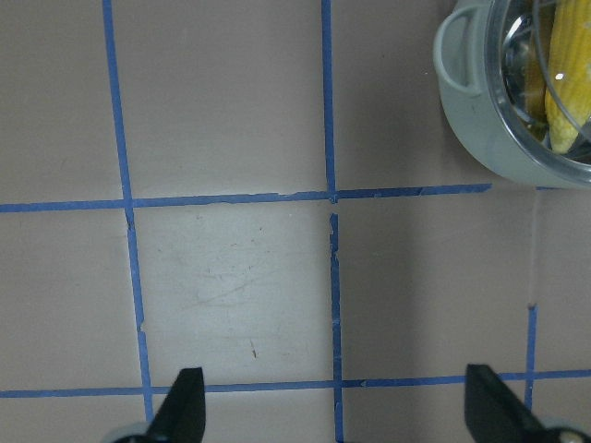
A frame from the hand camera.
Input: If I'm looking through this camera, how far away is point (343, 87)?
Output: 476 mm.
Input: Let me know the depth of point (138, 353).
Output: 529 mm.
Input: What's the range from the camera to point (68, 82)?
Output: 477 mm.
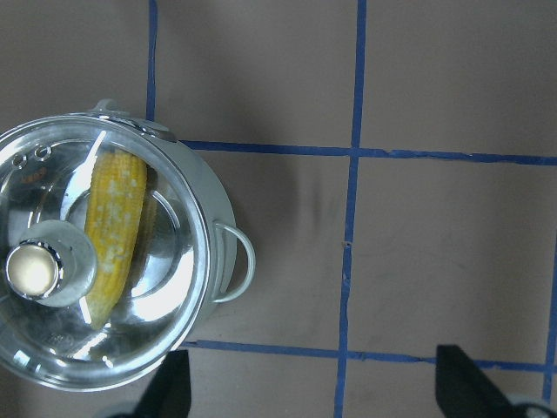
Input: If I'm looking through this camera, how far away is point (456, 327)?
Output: 465 mm.
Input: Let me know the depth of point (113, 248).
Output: 390 mm.
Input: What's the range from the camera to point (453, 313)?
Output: 464 mm.
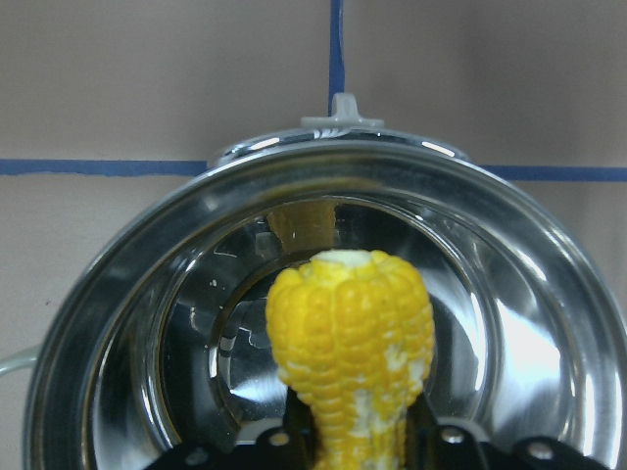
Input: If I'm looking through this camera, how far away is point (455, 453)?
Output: 109 mm.
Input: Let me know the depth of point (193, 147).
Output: 286 mm.
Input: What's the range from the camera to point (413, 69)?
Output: 290 mm.
